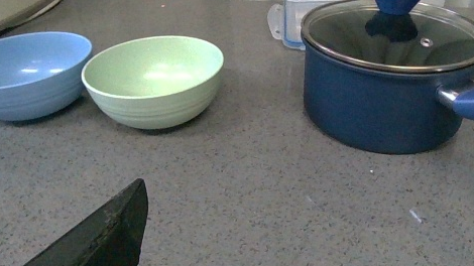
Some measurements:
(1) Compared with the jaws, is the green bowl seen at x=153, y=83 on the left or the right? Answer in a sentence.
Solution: To reach the green bowl seen at x=153, y=83, the hand has to go left.
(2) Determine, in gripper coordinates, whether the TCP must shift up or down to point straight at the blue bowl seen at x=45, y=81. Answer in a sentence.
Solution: In the gripper frame, the vertical direction toward the blue bowl seen at x=45, y=81 is down.
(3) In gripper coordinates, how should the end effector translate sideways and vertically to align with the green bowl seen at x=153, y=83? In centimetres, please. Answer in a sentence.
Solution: The sideways and vertical offset from the gripper's axis to the green bowl seen at x=153, y=83 is 14.0 centimetres to the left and 13.8 centimetres down.
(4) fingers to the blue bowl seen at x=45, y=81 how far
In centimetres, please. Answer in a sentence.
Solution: Right now, the blue bowl seen at x=45, y=81 is 34.8 centimetres from the gripper tips.
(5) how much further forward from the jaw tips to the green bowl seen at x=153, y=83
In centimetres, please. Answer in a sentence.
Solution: The forward offset of the green bowl seen at x=153, y=83 from the gripper's fingertips along the gripper's pointing direction is 32.1 centimetres.
